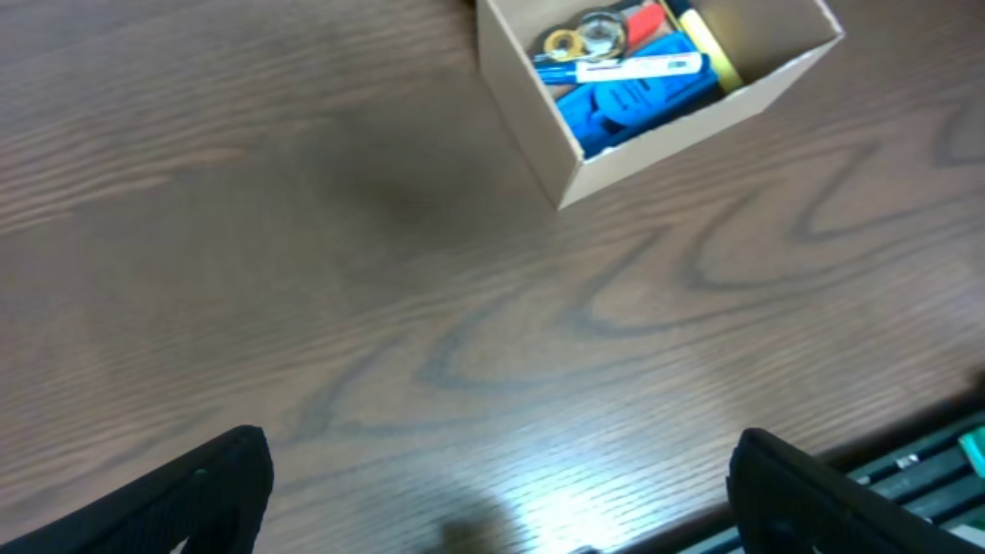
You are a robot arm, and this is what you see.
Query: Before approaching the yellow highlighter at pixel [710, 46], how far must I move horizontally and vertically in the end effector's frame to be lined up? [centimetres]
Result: Right 16.7 centimetres; up 6.4 centimetres
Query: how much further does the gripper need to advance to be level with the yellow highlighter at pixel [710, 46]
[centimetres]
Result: 35.8 centimetres
